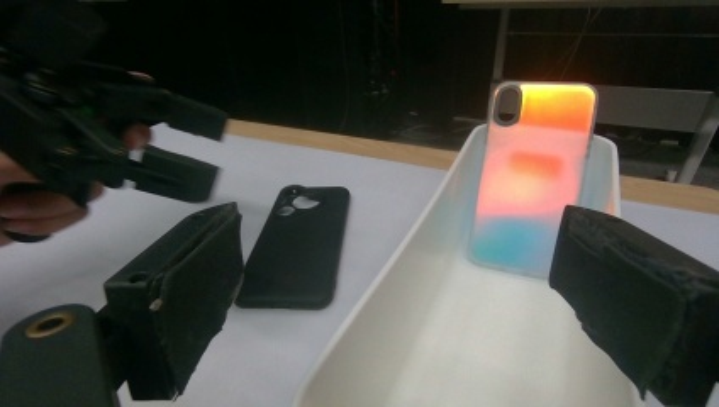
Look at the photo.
Q: Depth of the spot at x=674, y=82 minus depth of the spot at x=72, y=255?
A: Looks like 1.133 m.
Q: What's the z-distance of the spot at x=535, y=182 from the camera?
A: The spot at x=535, y=182 sits about 0.277 m away.
Q: Give me the depth of the spot at x=477, y=350.
A: Approximately 0.232 m.
Q: Give the depth of the spot at x=17, y=134 relative to the camera.
A: Close to 0.175 m.
Q: Can you tell how far the spot at x=392, y=89 is from the camera?
A: About 2.059 m.
Q: How far does the spot at x=482, y=131 lie from the point of view of this shot?
A: Around 0.297 m.
Q: I'd like to know the distance between the spot at x=535, y=182 and the spot at x=674, y=82.
A: Roughly 1.720 m.
